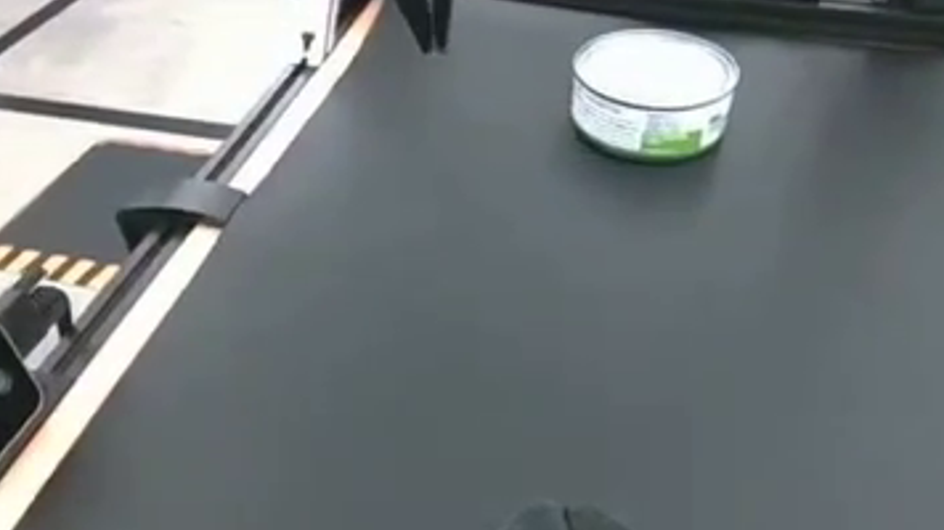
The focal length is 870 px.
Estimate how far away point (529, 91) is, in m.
0.503
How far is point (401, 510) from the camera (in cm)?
30.3
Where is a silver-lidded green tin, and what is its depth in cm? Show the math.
Location: (653, 75)
Edges: (574, 95), (733, 95)
Apparent size = 733 - 574 = 159 px
True size ≈ 8.1 cm
Depth = focal length × true size / apparent size = 870 × 8.1 / 159 = 44.3 cm
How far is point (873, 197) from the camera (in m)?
0.428
